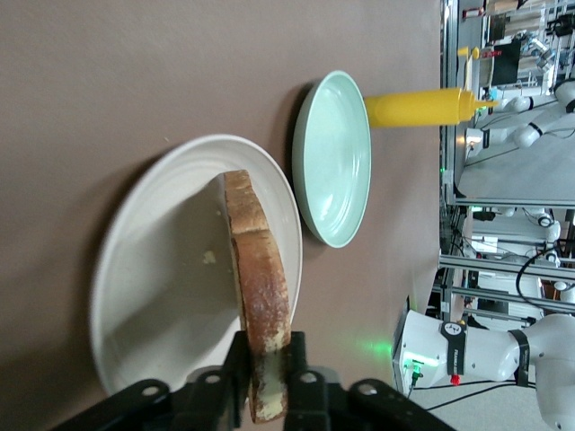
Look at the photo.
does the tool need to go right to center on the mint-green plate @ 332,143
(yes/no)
Yes.
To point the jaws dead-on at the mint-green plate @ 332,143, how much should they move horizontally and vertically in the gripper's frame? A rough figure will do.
Right: 6 centimetres / up: 13 centimetres.
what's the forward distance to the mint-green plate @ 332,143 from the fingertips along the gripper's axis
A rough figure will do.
28 centimetres.
